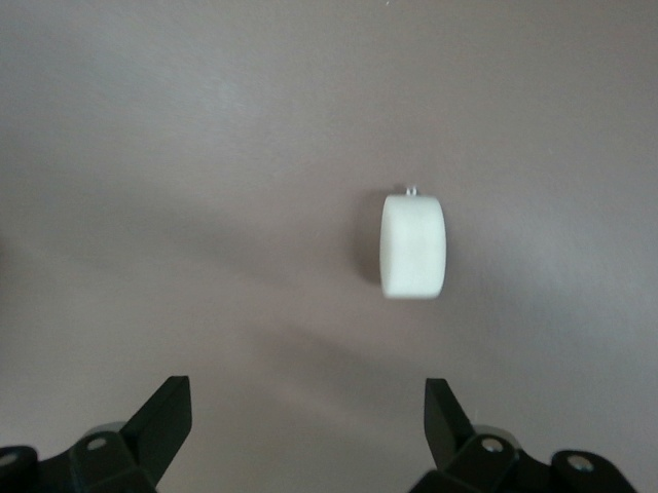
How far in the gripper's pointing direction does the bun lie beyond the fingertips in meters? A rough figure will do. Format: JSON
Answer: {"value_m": 0.07}
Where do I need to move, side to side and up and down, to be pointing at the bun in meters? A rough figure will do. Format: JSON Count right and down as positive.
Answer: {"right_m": 0.06, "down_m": -0.06}
